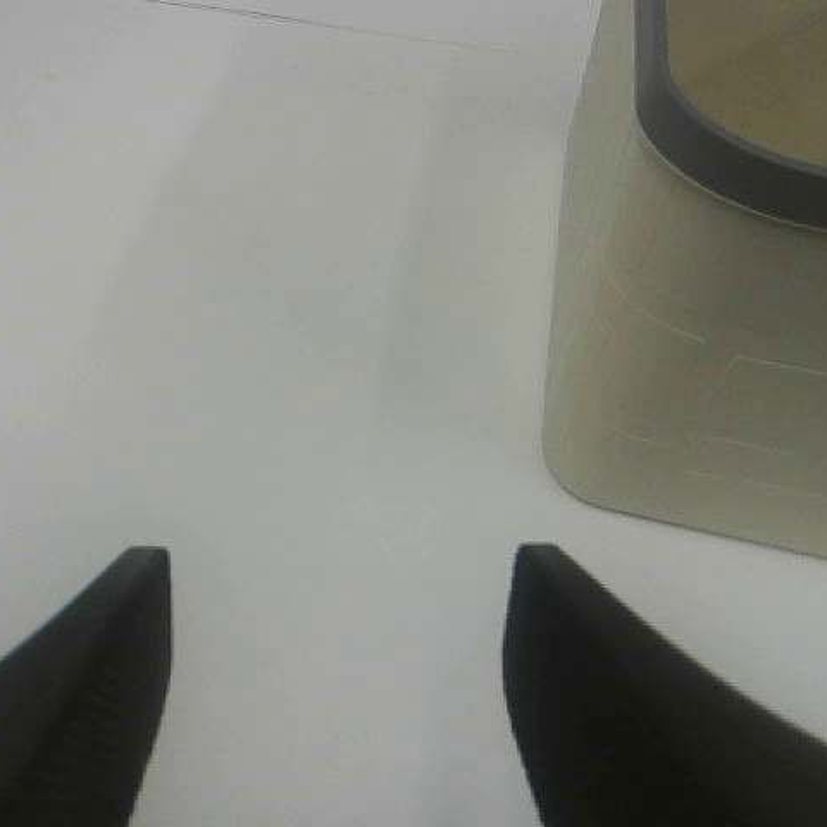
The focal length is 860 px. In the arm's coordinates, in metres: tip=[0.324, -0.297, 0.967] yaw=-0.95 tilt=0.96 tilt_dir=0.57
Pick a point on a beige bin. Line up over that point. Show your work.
Beige bin: pixel (719, 347)
Spot straight below the gripper: below the image
Offset right in the image ~ 0.154 m
Offset up in the image ~ 0.146 m
Image right, in the arm's axes = (cos(yaw), sin(yaw)) = (cos(-0.95), sin(-0.95)) = (0.582, -0.813)
Image up, in the arm's axes = (-sin(yaw), cos(yaw)) = (0.813, 0.582)
Move = offset right * image right + offset up * image up = 0.154 * (0.582, -0.813) + 0.146 * (0.813, 0.582) = (0.208, -0.040) m
New position = tip + move = (0.324, -0.297) + (0.208, -0.040) = (0.532, -0.337) m
Distance to move = sqrt(0.208**2 + (-0.040)**2) = 0.212 m
Already lined up (within 0.02 m)? 0.212 >= 0.02, so no
